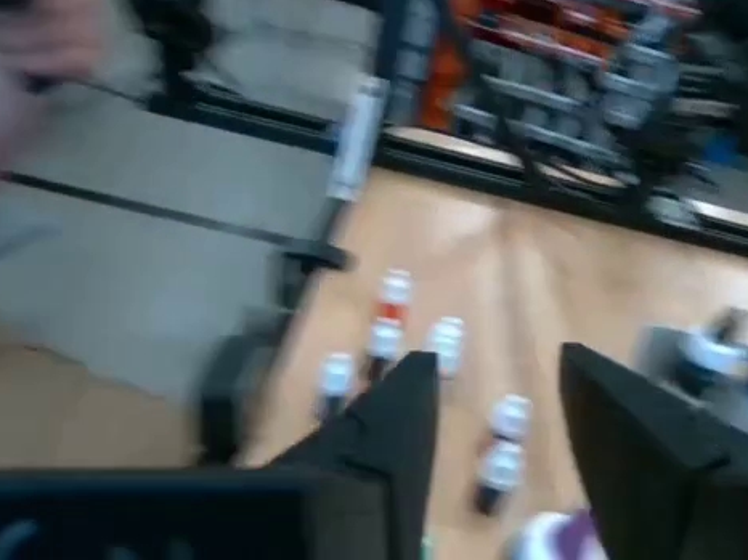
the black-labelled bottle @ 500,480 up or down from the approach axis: down
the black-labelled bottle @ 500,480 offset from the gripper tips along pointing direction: 12.7 centimetres
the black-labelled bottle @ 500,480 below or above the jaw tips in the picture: below
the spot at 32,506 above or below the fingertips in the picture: below
